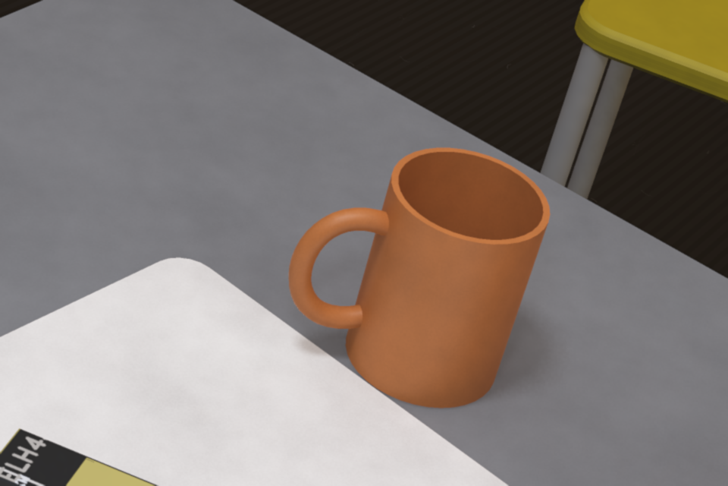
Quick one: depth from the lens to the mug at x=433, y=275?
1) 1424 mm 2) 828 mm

2

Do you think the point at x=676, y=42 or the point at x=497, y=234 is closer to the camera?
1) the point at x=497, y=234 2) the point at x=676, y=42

1

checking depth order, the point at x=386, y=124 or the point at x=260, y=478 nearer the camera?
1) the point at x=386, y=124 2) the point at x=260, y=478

2

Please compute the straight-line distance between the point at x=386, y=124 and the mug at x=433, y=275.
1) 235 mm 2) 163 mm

1

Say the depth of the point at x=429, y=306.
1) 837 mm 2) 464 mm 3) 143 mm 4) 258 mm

1

